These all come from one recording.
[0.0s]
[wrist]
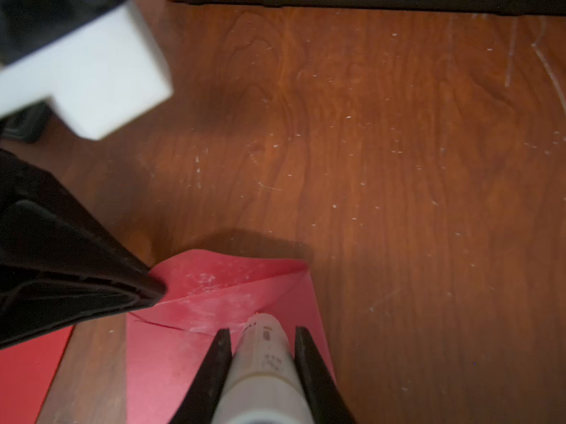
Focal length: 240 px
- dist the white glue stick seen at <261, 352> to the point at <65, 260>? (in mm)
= 78
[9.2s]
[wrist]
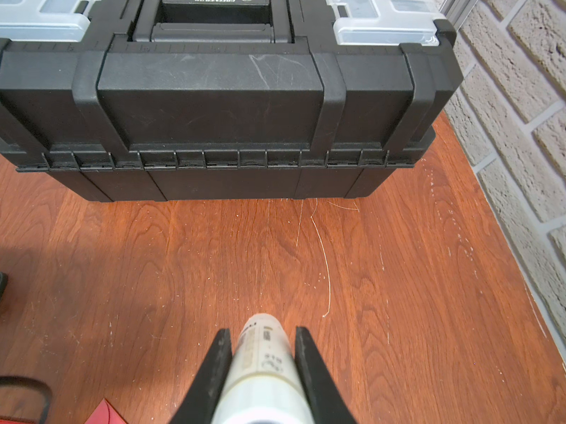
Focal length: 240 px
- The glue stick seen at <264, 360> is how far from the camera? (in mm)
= 66
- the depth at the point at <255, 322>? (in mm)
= 89
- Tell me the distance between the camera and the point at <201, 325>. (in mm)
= 253
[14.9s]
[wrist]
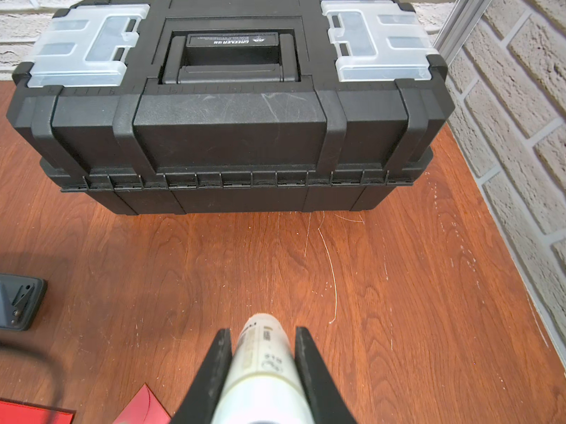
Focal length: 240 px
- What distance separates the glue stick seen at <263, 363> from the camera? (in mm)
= 63
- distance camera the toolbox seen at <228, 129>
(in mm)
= 201
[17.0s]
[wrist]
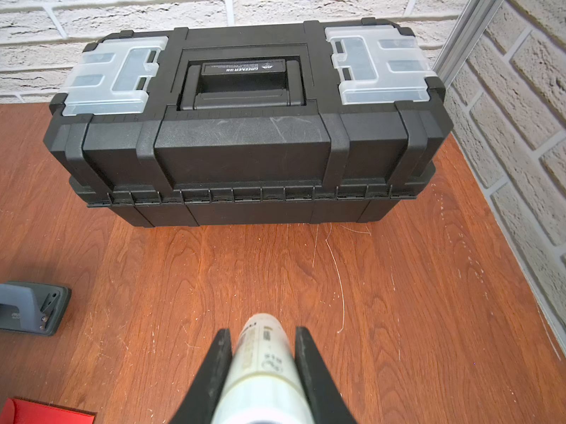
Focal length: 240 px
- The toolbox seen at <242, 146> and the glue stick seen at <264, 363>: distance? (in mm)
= 184
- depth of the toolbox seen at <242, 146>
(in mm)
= 218
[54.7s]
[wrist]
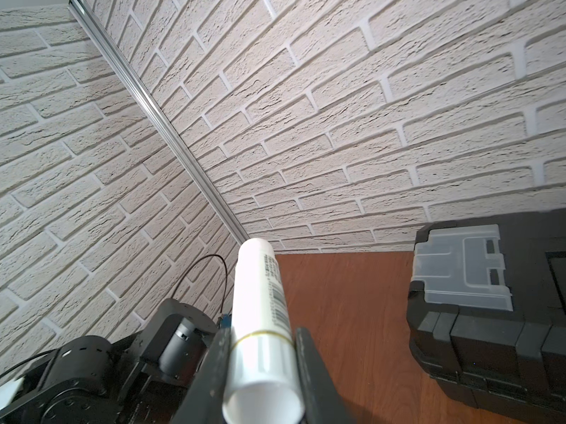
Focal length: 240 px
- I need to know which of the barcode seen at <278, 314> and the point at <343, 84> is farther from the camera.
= point at <343, 84>
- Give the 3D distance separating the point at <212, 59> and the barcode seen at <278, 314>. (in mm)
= 635
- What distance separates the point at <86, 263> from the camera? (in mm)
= 557
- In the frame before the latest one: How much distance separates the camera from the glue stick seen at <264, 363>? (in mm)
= 65
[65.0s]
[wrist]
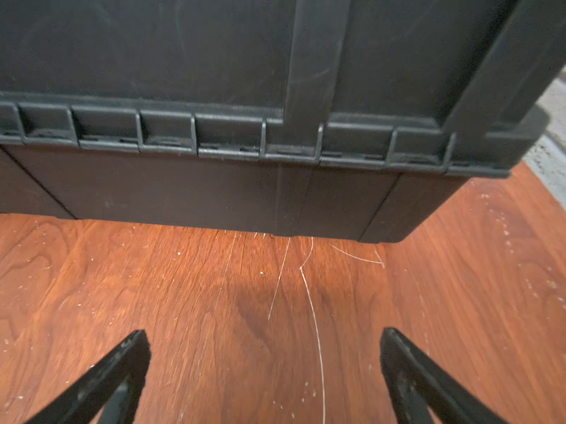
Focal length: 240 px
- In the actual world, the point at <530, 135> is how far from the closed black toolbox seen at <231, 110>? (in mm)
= 125
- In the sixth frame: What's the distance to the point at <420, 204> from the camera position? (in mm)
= 149
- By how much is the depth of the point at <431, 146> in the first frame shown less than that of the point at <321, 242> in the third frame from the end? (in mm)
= 183
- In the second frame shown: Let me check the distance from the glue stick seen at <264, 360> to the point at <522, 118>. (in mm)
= 461
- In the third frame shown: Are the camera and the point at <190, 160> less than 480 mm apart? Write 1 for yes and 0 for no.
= 1
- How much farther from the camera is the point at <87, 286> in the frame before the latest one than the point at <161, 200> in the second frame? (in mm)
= 256
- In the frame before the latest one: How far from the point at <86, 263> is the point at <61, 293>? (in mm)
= 76
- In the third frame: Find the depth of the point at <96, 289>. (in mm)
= 287
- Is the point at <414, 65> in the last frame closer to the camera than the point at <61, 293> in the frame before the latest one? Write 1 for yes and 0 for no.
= 1
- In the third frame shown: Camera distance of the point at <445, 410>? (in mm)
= 265
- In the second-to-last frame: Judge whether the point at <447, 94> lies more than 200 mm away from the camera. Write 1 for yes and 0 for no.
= 1
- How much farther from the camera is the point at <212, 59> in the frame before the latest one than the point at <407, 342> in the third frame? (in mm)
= 275
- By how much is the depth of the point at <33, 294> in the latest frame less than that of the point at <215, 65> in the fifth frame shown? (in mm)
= 415
